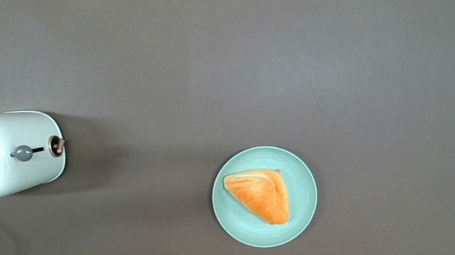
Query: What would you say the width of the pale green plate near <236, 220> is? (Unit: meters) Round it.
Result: I'd put it at 0.20 meters.
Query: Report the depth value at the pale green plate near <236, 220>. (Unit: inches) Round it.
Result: About 24 inches.
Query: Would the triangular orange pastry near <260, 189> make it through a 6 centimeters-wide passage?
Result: no
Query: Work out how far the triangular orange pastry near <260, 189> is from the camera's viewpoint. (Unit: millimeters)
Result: Depth: 584 millimeters.
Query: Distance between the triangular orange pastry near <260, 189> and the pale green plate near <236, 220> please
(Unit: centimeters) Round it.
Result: ~9 centimeters
